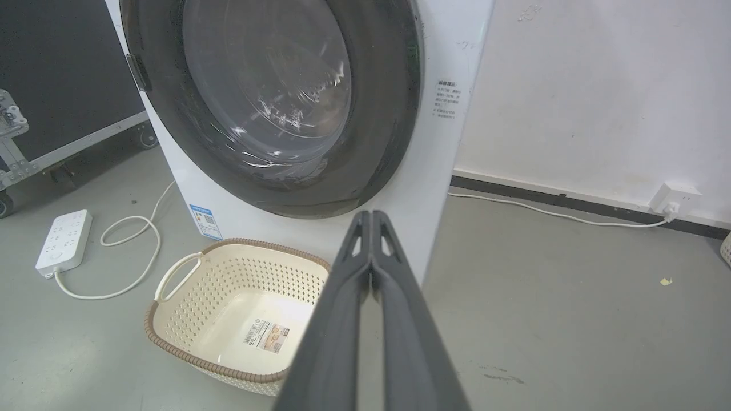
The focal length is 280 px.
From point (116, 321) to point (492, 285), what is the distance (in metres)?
0.89

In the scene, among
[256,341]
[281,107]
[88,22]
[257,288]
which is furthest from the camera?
[88,22]

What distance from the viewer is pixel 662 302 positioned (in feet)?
2.18

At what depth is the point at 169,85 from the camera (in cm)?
47.5

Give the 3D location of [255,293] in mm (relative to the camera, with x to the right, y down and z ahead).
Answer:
(-255, 213, 660)

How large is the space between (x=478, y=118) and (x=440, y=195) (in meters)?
0.56

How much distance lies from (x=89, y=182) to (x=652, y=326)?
1825 mm

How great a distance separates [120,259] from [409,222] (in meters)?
0.80

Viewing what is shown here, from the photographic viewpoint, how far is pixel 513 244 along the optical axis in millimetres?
819

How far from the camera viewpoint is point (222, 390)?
19.93 inches

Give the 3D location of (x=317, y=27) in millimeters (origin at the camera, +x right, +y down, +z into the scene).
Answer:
(-64, -246, 385)

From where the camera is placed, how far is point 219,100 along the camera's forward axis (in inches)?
20.28

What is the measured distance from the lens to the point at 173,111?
1.623 ft

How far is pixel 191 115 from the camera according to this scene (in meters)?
0.50

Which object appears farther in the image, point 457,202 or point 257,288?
point 457,202

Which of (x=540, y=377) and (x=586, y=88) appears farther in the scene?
(x=586, y=88)

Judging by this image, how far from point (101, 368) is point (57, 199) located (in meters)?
0.80

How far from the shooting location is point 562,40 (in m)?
0.70

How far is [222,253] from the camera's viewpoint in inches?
23.53

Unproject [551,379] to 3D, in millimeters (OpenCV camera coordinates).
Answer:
(371, 347, 532)

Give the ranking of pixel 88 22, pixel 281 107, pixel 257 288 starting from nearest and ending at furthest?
pixel 281 107 < pixel 257 288 < pixel 88 22

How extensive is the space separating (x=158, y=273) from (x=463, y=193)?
0.96 m

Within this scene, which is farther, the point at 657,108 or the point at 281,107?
the point at 657,108
